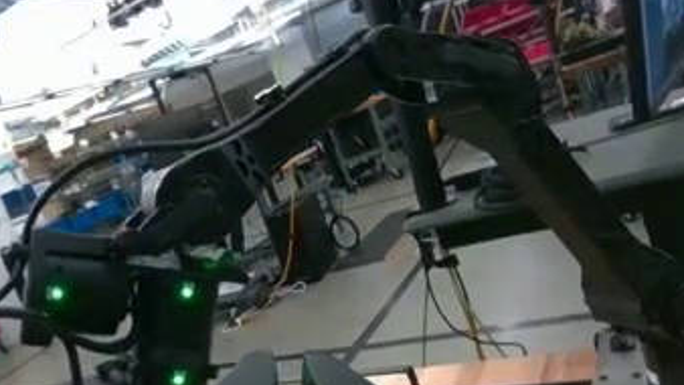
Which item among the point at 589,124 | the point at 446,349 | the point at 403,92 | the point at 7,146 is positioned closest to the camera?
the point at 403,92

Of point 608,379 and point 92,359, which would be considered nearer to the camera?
point 92,359

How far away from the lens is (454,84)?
1.661 feet

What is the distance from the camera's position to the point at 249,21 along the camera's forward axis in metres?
5.557

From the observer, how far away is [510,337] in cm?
295.9

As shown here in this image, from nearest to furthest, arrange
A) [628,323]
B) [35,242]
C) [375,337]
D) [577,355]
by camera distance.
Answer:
[35,242]
[628,323]
[577,355]
[375,337]

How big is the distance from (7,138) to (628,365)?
219.43 inches

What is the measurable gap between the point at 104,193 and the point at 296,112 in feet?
17.811

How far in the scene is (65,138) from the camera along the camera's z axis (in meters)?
5.452

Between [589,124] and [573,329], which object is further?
[573,329]

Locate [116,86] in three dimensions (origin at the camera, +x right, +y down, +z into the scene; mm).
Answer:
(-1939, -918, 5506)

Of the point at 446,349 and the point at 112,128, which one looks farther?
the point at 112,128

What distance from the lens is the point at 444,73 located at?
49.8cm

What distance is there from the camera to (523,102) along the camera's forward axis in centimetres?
52.3

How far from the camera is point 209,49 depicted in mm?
5571

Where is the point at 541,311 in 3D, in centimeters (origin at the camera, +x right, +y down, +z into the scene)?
(88.5, 54.5, 312.1)

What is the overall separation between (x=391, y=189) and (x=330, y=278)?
1.483m

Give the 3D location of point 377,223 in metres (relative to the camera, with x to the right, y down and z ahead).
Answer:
(0.279, 0.280, 5.798)

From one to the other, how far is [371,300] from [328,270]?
1055 millimetres

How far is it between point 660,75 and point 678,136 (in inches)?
4.25

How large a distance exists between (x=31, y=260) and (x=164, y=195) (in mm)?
93

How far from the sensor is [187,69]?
5507 mm

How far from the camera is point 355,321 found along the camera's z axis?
12.740 ft
